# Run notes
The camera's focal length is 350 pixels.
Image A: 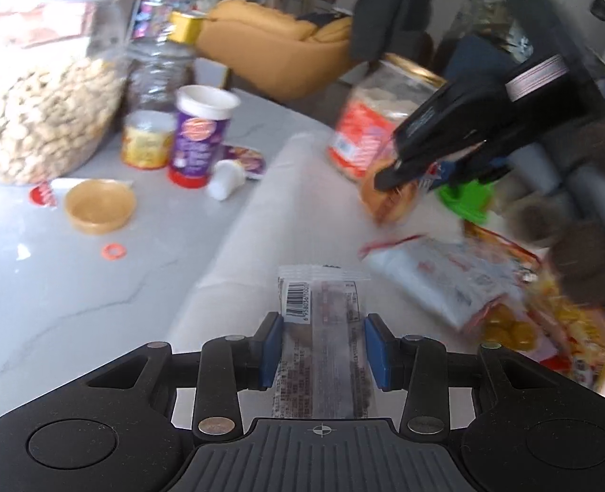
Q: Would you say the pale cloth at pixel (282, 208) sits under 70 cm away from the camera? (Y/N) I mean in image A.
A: Y
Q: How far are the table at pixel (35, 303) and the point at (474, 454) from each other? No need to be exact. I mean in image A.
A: ~34 cm
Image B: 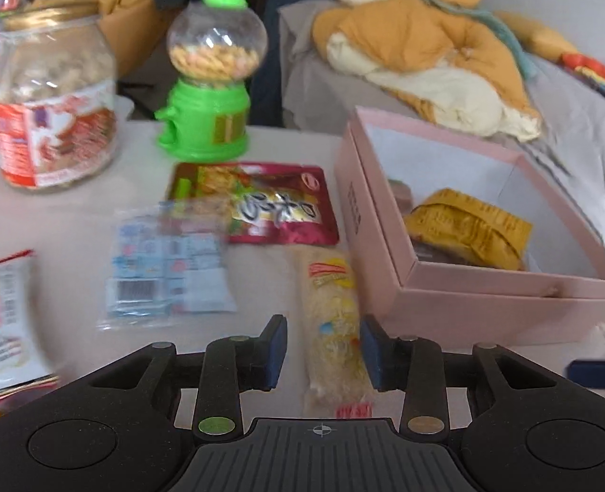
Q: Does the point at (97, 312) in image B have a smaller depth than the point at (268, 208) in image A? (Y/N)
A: Y
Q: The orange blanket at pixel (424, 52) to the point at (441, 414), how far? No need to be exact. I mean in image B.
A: ~99 cm
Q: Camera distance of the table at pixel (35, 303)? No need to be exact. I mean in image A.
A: ~25 cm
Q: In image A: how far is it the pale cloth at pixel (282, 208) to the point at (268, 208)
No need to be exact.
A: ~1 cm
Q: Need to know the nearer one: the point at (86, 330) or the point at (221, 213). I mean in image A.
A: the point at (86, 330)
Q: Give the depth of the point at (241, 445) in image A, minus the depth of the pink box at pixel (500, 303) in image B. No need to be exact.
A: -12 cm
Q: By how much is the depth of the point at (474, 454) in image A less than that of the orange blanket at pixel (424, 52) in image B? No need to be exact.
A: 78 cm
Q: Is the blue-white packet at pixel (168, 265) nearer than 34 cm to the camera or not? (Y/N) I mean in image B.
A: Y
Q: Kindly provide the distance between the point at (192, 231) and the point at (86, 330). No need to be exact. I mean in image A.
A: ~18 cm
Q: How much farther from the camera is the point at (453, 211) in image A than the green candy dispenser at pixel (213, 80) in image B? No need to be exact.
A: 16 cm
